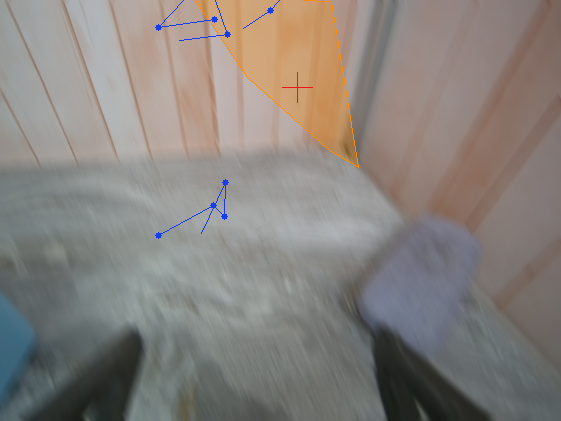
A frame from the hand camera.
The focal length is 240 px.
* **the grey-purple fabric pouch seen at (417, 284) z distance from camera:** 8 inches
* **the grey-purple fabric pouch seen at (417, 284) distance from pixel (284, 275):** 4 inches
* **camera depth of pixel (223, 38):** 15 inches
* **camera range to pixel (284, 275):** 10 inches
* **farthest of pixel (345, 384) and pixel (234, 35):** pixel (234, 35)
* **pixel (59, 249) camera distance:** 9 inches
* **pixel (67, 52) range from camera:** 13 inches
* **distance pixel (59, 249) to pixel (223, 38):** 15 inches
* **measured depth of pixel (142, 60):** 14 inches
